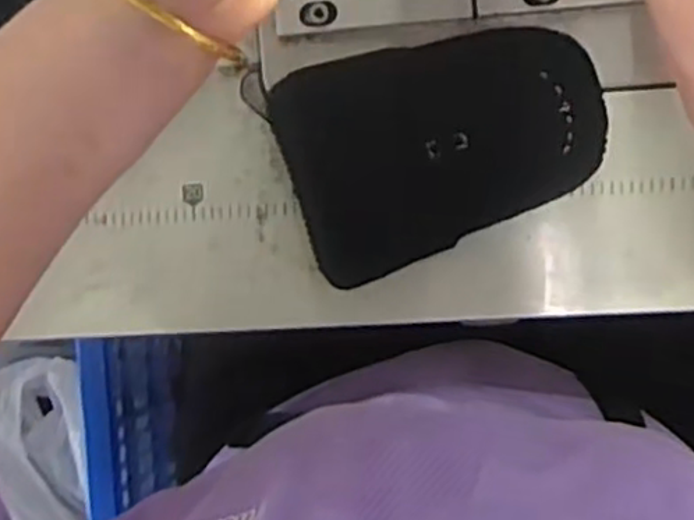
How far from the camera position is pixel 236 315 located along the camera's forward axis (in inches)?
18.28

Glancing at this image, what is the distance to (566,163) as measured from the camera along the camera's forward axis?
41.9 cm

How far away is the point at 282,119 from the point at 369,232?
2.85 inches

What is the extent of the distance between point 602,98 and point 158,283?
0.25 meters

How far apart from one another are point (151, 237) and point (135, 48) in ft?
0.72

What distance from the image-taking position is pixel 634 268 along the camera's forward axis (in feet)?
1.45

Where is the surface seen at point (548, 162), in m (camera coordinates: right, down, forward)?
(0.098, -0.047, 0.419)

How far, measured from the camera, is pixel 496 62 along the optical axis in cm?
41.6

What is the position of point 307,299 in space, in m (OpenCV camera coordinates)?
(-0.021, 0.021, 0.459)

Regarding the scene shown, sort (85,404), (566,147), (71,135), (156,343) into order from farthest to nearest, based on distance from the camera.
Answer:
(156,343), (85,404), (566,147), (71,135)

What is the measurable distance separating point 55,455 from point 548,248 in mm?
440

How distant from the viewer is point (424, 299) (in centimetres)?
45.3

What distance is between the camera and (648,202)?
0.44 meters

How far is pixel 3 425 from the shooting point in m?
0.66

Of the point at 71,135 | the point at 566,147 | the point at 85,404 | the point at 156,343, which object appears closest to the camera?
the point at 71,135

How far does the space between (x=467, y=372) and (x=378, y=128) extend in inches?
6.98

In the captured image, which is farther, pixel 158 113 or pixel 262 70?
pixel 262 70

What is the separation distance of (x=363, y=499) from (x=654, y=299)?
21.6 centimetres

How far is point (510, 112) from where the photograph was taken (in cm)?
41.8

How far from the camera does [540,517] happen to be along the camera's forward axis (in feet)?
0.95

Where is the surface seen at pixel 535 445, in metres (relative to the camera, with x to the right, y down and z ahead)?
(0.070, 0.069, 0.322)

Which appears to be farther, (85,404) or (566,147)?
(85,404)

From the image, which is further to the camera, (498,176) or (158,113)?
(498,176)
